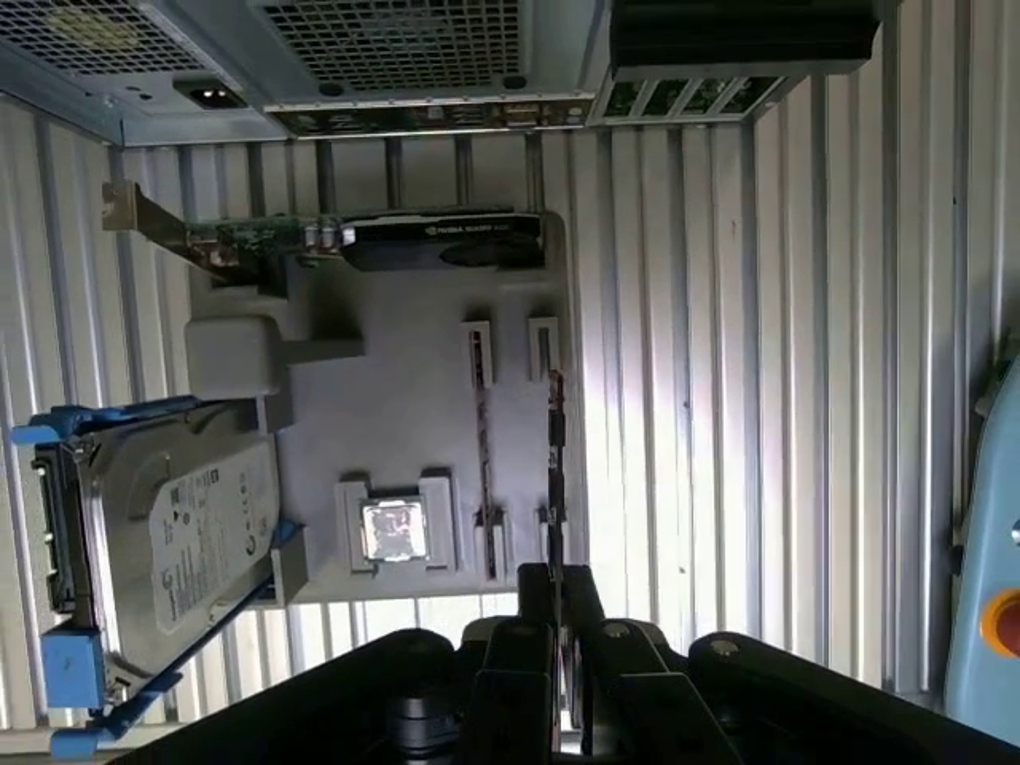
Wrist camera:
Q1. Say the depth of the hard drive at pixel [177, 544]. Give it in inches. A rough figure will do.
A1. It's about 10 in away.

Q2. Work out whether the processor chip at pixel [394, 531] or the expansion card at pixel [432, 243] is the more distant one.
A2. The processor chip is further away.

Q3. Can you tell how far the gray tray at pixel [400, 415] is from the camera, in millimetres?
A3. That's 356 mm.

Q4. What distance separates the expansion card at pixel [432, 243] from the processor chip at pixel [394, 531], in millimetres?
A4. Roughly 165 mm.

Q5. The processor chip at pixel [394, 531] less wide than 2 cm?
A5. nope

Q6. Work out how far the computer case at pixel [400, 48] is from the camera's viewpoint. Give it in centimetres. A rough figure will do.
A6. Close to 24 cm.

